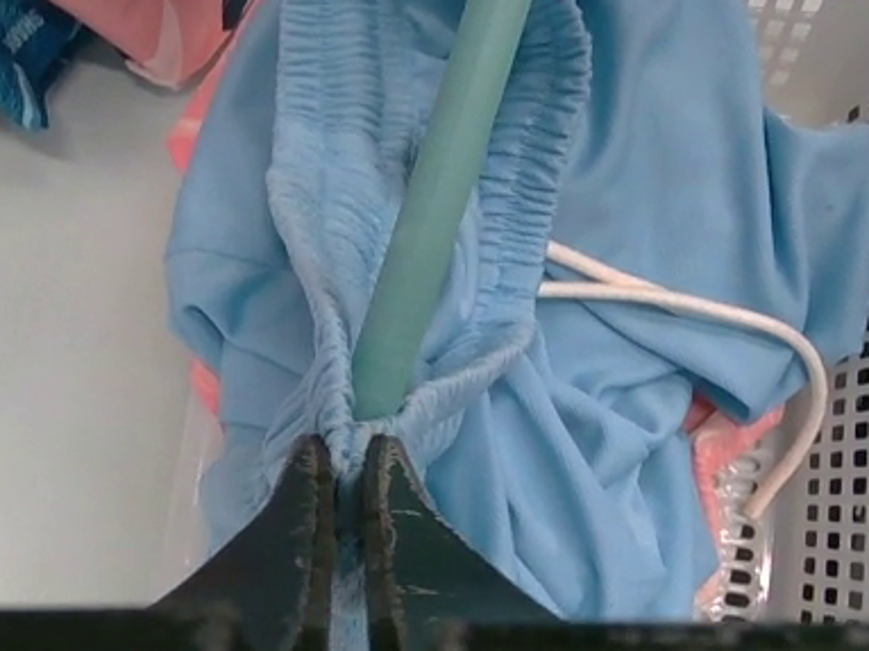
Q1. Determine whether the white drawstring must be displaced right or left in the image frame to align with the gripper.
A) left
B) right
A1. A

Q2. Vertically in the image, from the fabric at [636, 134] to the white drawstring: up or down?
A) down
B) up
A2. A

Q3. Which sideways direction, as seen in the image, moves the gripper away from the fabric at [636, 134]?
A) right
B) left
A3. B

